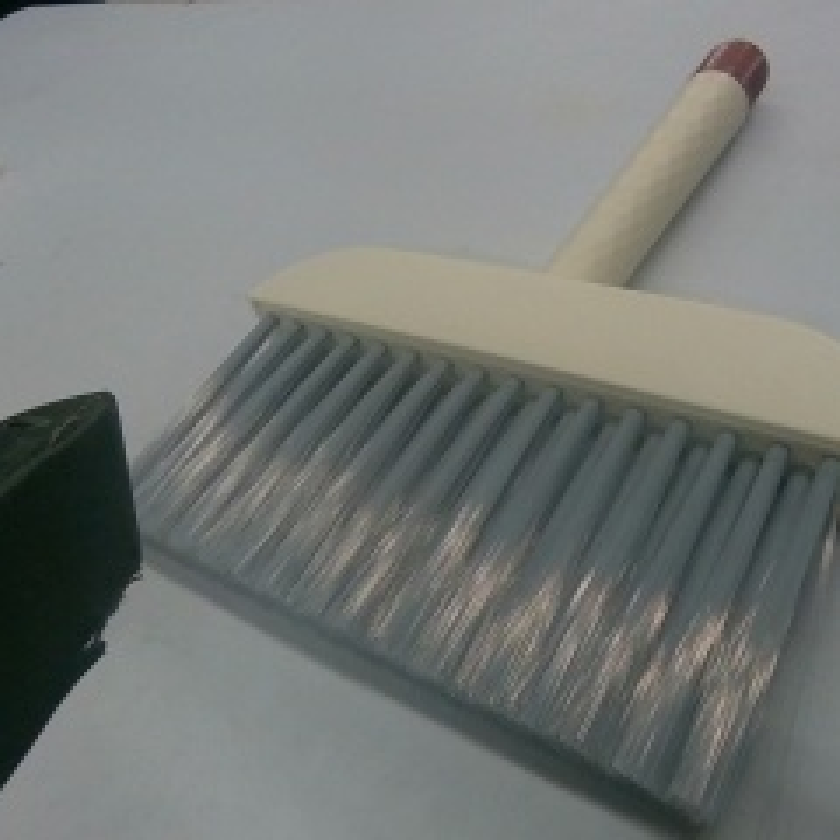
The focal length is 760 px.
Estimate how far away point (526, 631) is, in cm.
14.8
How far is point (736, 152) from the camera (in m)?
0.254
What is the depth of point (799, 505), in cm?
14.8
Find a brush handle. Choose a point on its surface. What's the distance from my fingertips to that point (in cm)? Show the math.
Where the fingertips would meet: at (513, 464), depth: about 11.2 cm
Brush handle: at (610, 239), depth: about 21.4 cm
Forward = object depth - fingertip depth = 21.4 - 11.2 = 10.2 cm
Right of the fingertips: about 3.5 cm
Down from the fingertips: about -5.7 cm
Total distance = sqrt(forward^2 + right^2 + down^2) = sqrt(10.2^2 + 3.5^2 + (-5.7)^2) = 12.2 cm
